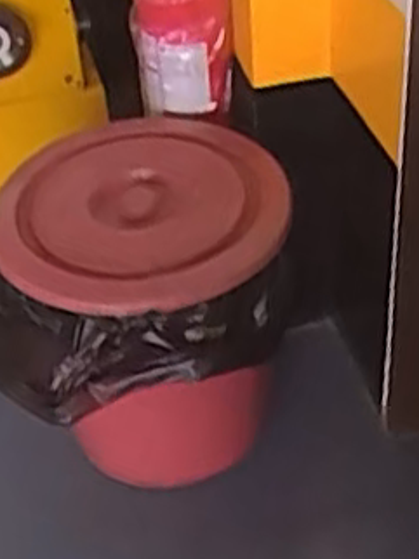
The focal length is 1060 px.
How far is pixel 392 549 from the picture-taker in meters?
1.747

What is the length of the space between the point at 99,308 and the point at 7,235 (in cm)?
21.9

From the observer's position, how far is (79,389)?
149.2 centimetres

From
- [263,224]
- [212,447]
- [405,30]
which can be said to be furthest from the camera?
[212,447]

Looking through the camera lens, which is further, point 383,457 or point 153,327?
point 383,457

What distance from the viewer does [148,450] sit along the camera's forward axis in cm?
183.3

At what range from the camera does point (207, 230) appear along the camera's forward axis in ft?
5.370

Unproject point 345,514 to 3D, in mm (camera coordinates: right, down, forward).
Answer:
(240, 417, 1843)

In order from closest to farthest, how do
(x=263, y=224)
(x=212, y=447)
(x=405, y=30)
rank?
1. (x=405, y=30)
2. (x=263, y=224)
3. (x=212, y=447)

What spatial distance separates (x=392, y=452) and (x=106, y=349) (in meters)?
0.666

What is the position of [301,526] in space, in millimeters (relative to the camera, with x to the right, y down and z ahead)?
(166, 445, 1870)

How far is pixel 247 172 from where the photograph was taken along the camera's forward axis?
170.5 centimetres

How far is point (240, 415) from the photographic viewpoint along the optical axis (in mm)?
1800

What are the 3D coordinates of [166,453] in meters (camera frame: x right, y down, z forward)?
(-0.076, 0.306, 1.833)

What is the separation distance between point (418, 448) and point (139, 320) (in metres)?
0.670

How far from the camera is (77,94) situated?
80.12 inches

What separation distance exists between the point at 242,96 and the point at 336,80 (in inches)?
6.79

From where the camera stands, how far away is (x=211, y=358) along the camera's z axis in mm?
1516

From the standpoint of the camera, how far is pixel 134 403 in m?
1.809

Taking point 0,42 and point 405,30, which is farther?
point 0,42

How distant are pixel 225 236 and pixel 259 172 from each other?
14.7 centimetres

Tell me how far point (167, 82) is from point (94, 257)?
1.263 feet
